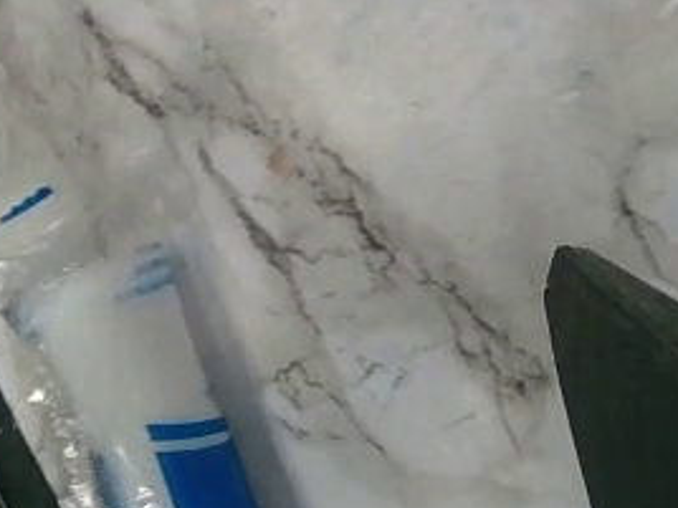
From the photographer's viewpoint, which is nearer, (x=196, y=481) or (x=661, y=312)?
(x=661, y=312)

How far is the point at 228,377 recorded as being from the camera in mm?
221

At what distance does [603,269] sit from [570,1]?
73 mm

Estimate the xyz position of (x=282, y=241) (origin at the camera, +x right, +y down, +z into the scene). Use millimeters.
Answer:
(-12, -3, 211)

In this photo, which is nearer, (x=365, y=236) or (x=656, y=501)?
(x=656, y=501)

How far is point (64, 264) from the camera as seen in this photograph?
0.223m

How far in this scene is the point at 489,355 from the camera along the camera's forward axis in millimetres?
203

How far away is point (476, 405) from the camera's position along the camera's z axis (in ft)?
0.675

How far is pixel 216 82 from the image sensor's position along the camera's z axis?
209mm

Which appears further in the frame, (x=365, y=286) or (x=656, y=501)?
(x=365, y=286)

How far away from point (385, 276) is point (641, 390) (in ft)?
0.322

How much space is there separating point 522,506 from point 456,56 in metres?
0.091

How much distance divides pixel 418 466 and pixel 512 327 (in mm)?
36

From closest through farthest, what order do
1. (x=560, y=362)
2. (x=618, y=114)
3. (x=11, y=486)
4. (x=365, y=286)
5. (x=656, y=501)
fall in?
(x=656, y=501) → (x=560, y=362) → (x=618, y=114) → (x=365, y=286) → (x=11, y=486)

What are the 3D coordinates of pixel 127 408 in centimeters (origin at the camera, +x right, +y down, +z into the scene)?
(-4.2, 3.0, 19.8)

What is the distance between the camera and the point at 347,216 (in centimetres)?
20.6

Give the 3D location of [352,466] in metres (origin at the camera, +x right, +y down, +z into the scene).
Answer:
(0.003, 0.044, 0.216)

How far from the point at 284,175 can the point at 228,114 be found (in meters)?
0.018

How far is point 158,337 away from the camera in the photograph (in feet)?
0.661

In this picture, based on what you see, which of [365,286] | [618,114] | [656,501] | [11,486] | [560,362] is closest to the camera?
[656,501]

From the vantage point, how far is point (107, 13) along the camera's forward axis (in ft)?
0.699

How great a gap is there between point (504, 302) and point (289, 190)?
4.9 centimetres

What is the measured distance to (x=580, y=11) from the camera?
0.608ft
